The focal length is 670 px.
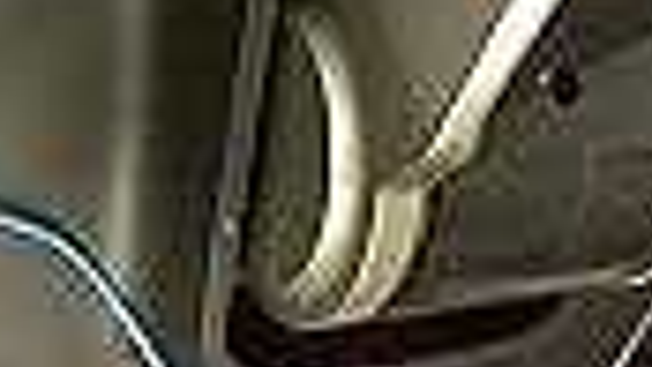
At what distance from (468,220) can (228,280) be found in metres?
0.092

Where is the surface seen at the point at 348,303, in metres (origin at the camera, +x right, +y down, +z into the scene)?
(0.006, 0.038, 0.218)

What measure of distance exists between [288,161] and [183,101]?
0.046m

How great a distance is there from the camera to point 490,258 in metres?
0.231

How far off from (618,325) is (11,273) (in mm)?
360

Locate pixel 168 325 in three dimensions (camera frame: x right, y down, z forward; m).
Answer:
(-0.064, 0.058, 0.271)

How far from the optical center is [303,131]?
21.9cm

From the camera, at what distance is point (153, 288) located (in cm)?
26.4

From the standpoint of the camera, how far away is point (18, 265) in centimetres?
24.0

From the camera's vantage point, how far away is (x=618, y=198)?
0.813ft

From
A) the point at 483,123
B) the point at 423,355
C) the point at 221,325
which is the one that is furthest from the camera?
the point at 423,355

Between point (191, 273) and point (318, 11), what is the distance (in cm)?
11.1

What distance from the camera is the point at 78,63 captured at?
231 millimetres

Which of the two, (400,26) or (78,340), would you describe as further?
(78,340)

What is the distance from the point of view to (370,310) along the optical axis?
0.742 feet

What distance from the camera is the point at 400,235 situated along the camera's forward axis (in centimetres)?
20.7

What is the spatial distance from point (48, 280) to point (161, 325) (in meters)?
0.049

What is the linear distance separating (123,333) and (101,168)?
0.071 m

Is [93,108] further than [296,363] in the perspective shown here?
No

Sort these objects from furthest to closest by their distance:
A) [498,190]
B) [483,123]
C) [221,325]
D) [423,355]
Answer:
[423,355] > [221,325] > [498,190] > [483,123]

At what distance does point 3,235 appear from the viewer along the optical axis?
234 millimetres

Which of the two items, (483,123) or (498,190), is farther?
(498,190)

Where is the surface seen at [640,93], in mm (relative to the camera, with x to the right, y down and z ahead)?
(83, -24, 188)
